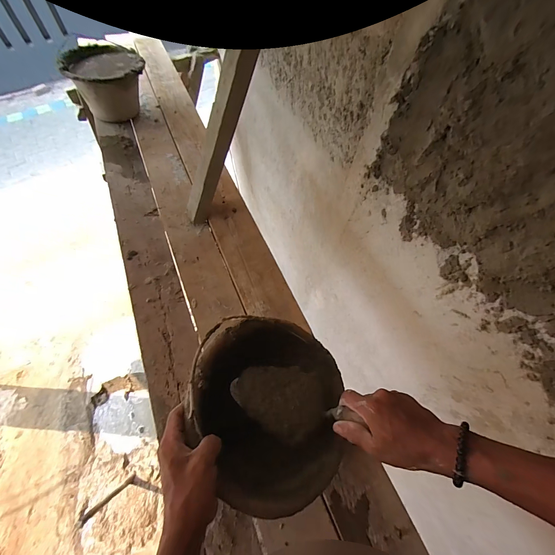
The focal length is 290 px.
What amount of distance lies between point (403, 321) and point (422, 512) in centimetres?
92.6

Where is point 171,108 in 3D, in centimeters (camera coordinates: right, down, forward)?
(-38.7, -61.6, 105.7)

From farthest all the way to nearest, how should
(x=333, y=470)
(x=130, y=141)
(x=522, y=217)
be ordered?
(x=130, y=141) > (x=522, y=217) > (x=333, y=470)

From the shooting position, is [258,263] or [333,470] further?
[258,263]

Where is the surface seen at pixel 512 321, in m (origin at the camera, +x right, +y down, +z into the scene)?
(0.455, 0.086, 0.562)

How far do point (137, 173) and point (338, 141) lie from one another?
0.621 metres

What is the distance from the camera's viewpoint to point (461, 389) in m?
0.762

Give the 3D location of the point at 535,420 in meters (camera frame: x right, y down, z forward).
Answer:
(0.526, 0.291, 0.590)

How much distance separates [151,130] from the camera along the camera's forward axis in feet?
3.365

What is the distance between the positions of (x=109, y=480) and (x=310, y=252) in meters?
2.288

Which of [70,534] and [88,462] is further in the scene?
[88,462]

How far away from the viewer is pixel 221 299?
696mm

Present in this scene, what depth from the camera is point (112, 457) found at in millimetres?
2267

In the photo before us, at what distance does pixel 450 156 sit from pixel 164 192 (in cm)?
73.7

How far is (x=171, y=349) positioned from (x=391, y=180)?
0.647 m

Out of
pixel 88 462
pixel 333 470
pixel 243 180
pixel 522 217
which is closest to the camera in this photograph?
pixel 333 470

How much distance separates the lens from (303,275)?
154.0cm

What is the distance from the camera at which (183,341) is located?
63.8 cm

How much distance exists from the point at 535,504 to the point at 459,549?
1214 millimetres

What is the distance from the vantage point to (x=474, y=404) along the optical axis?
0.743m

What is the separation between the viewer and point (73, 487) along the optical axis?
6.867 feet

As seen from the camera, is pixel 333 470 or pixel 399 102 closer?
pixel 333 470

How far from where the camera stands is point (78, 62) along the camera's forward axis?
944 mm
